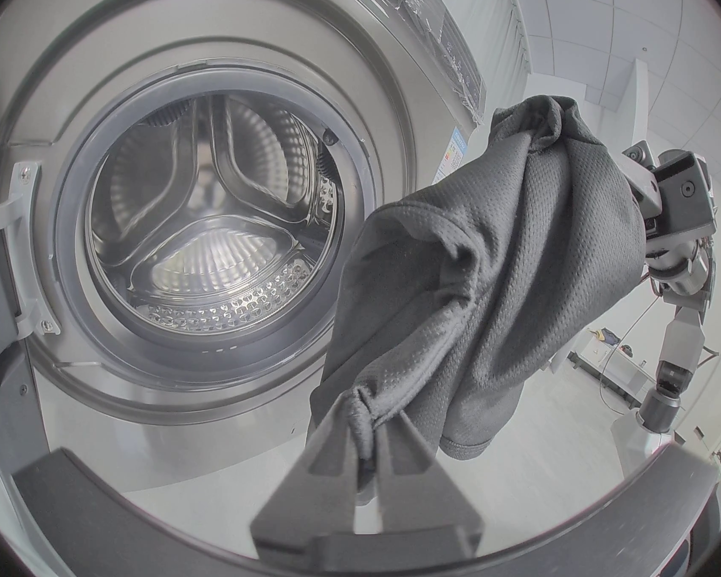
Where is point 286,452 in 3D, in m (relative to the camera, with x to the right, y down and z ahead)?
(-0.177, 0.398, 0.447)

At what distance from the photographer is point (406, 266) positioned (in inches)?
3.70

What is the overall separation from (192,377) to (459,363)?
27.2 centimetres

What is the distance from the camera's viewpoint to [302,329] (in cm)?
31.4

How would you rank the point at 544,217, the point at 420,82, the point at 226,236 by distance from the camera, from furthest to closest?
1. the point at 226,236
2. the point at 420,82
3. the point at 544,217

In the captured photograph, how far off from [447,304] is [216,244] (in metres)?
0.489

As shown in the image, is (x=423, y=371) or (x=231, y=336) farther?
(x=231, y=336)

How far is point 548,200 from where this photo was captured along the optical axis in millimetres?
67

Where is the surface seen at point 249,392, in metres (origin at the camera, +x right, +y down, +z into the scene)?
(-0.153, 0.147, 0.273)

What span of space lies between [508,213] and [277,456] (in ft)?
1.999

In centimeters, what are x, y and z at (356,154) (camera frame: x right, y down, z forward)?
(-0.5, -13.6, 20.0)

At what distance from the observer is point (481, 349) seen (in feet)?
0.262

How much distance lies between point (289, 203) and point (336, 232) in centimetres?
24.1

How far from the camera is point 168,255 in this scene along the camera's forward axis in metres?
0.354

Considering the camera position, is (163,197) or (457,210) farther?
(163,197)

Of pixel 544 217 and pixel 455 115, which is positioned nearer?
pixel 544 217

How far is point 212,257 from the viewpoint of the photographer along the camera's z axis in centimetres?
41.5

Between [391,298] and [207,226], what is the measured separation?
45.3 centimetres

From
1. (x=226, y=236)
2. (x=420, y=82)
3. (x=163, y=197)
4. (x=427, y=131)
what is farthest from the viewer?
(x=226, y=236)

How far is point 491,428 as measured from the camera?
3.73 inches

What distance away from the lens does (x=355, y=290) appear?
0.350 ft

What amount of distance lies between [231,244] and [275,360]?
300 mm

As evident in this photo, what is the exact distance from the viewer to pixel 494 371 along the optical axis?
79 mm
